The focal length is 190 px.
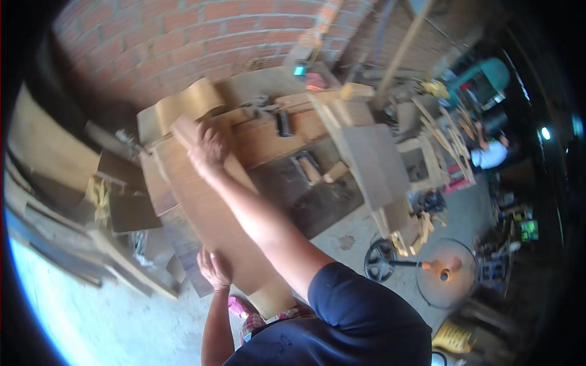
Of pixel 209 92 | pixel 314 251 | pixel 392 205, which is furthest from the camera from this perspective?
pixel 392 205

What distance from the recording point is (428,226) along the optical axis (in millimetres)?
1581

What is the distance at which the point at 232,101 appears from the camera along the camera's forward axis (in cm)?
58.0

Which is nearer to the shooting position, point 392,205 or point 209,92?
point 209,92

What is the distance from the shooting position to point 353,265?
1.34 m

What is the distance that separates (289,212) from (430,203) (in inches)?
75.03

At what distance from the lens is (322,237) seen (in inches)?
53.74

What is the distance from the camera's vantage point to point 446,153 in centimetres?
113.0

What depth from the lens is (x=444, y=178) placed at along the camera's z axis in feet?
3.94

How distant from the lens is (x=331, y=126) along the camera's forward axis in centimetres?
65.9

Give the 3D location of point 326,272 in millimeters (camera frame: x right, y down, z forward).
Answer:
(43, 116, 224)

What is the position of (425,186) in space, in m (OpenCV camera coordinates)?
(1.321, 0.032, 1.534)

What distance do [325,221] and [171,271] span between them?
101.2cm

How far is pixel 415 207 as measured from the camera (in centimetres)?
178.8

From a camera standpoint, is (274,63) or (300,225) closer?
(300,225)

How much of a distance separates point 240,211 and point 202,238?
178mm

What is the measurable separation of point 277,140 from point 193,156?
10.57 inches

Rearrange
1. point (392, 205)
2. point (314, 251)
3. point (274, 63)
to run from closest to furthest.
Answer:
point (314, 251), point (392, 205), point (274, 63)

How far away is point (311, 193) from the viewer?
59.6cm

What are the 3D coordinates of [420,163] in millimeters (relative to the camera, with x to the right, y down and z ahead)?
(1516, -246, 1857)

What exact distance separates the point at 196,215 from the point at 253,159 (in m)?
0.24

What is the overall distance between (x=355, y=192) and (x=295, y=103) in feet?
1.28
